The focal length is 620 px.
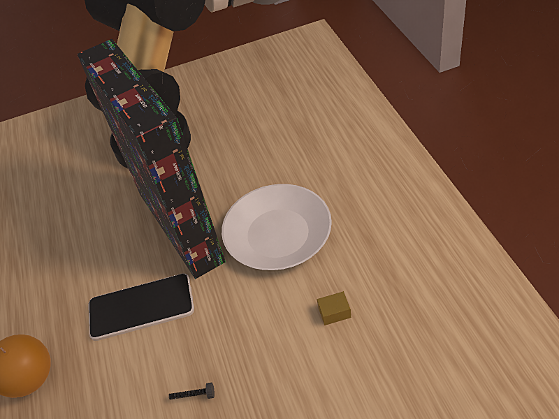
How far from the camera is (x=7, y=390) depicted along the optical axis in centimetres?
77.7

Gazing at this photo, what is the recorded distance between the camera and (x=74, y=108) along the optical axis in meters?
1.219

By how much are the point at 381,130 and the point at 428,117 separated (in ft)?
3.507

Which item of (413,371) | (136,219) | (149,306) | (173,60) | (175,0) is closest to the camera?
(413,371)

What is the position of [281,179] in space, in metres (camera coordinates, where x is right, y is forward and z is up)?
(0.004, 1.018, 0.049)

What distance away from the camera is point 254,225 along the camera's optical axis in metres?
0.956

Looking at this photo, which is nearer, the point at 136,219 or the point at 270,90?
the point at 136,219

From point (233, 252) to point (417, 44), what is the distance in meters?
1.653

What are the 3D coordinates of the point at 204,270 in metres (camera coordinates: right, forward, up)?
(-0.110, 0.907, -0.089)

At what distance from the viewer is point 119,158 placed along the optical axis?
107.1 centimetres

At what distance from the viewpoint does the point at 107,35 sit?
8.759 ft

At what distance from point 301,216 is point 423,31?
58.77 inches

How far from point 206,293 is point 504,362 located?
0.408m

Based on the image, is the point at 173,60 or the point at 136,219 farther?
the point at 173,60

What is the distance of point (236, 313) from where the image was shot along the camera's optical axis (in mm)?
861

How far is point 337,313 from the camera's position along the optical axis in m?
0.817

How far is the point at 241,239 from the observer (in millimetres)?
936
